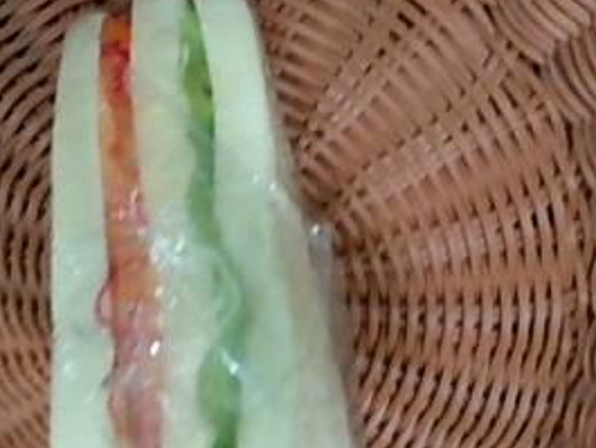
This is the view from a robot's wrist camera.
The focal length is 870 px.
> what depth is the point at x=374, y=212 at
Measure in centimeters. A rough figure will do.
23
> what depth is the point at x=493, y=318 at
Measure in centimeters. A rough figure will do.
24
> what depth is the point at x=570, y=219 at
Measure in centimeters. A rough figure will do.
23
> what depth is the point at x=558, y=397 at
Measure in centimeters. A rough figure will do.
24
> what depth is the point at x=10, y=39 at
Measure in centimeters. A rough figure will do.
24
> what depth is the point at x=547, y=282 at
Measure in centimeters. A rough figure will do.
23
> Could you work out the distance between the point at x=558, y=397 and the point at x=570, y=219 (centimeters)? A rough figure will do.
5
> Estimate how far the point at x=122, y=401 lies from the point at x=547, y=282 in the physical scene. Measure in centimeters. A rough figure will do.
12
